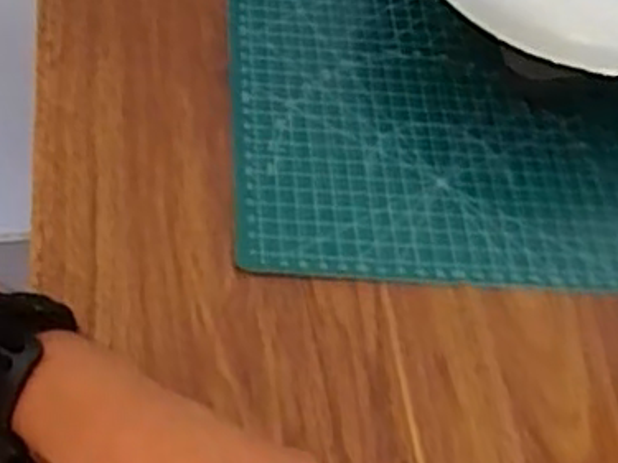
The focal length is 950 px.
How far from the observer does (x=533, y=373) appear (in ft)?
1.605

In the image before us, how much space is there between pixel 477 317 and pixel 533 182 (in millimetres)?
100

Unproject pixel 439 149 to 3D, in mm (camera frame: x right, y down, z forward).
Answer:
(73, -48, 550)

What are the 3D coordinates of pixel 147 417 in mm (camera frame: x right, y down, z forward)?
(-56, 63, 330)

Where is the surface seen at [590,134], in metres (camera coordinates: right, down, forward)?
(0.165, -0.059, 0.585)

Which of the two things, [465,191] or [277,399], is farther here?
[465,191]

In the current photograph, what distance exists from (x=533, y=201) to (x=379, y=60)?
0.399 feet

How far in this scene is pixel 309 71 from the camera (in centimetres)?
56.2

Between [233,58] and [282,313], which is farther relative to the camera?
[233,58]

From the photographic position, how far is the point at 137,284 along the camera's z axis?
18.52 inches

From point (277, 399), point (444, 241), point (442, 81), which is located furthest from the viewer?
point (442, 81)

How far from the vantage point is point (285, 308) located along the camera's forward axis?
0.480 metres

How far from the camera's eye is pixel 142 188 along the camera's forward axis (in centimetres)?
49.8

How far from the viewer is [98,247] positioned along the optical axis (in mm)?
476

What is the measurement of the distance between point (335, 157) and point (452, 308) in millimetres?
102

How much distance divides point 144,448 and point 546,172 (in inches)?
12.66

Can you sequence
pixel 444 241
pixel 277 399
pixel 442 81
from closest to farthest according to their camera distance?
pixel 277 399 < pixel 444 241 < pixel 442 81

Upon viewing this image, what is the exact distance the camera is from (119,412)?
328mm

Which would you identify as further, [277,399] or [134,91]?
[134,91]

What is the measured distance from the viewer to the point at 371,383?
473mm

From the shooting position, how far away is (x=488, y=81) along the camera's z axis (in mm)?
583

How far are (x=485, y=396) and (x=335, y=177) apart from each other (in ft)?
0.440

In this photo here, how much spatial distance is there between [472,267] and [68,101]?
0.235 m
